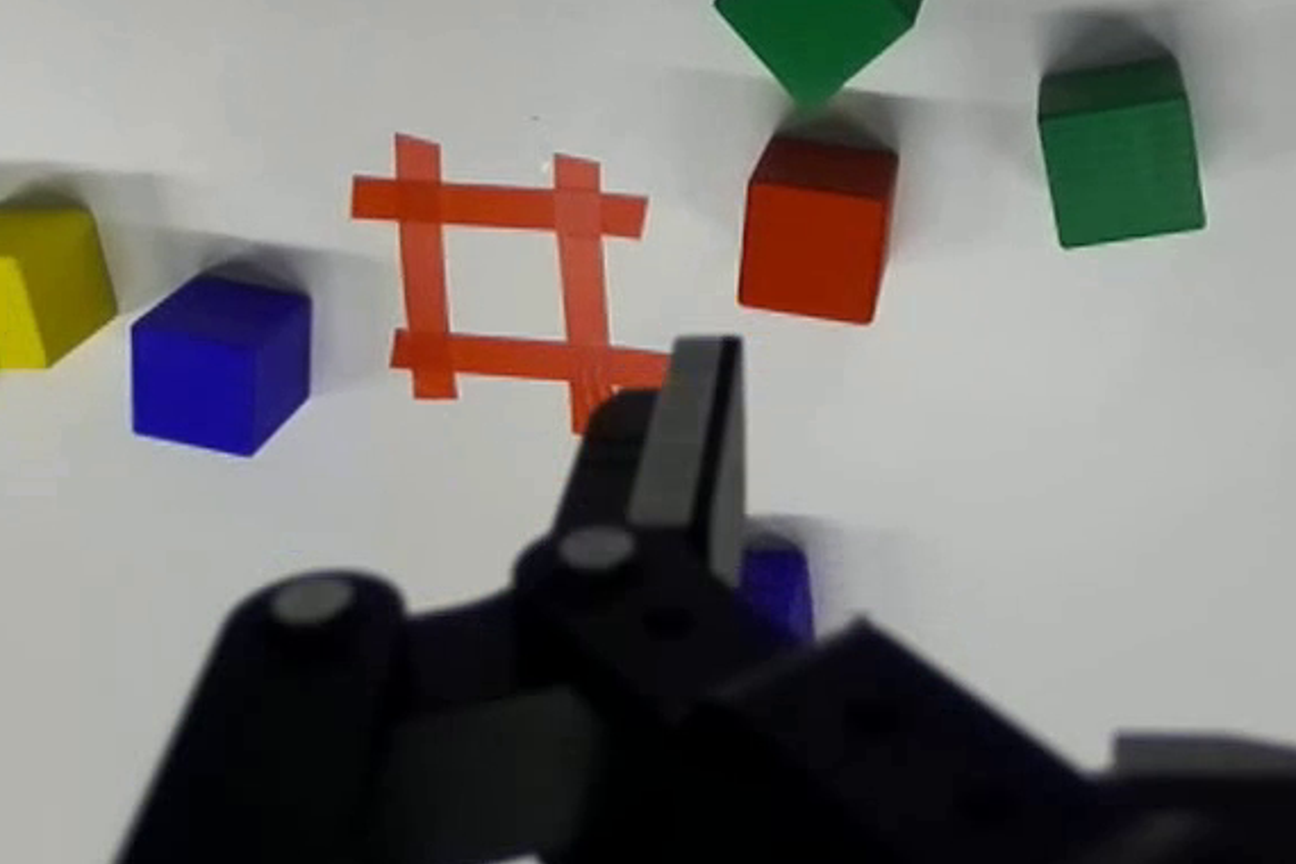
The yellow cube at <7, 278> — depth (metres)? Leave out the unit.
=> 0.593
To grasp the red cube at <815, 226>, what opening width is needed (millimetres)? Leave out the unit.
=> 50
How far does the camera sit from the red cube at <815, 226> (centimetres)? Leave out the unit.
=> 54.0
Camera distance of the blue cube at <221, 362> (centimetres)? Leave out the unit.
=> 59.3
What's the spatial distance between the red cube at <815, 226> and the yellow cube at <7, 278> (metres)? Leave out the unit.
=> 0.314
